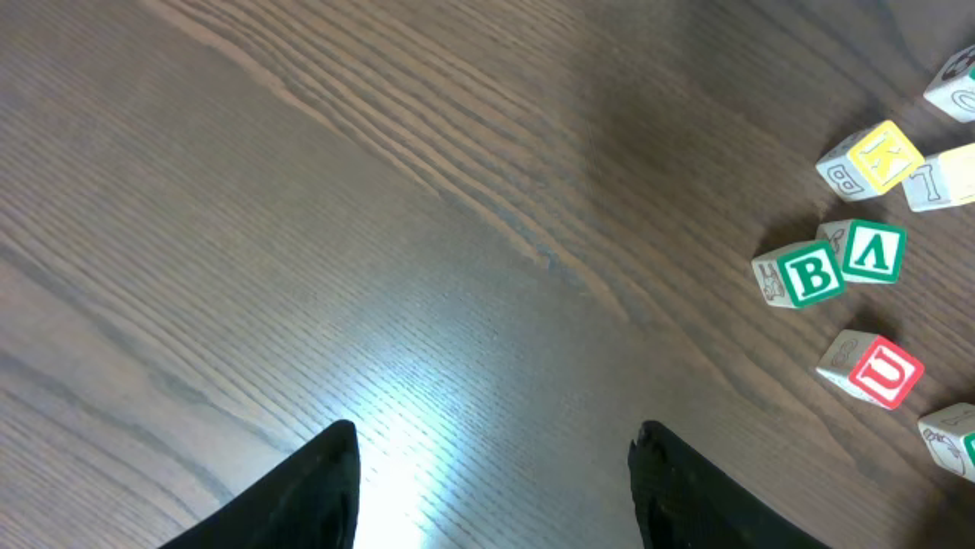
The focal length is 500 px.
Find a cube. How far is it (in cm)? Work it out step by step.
Position in the image: (869, 244)
Opposite edges: (861, 220), (861, 282)
Size in the image = 282 − 220 = 62 px
Real size ≈ 3.4 cm
Distance from the camera = focal length × real size ÷ size in the image = 500 × 3.4 ÷ 62 = 27.4 cm
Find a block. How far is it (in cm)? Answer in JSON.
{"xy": [869, 366], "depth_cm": 26.5}
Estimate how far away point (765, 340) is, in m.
0.298
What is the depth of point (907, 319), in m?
0.292
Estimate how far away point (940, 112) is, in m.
0.291
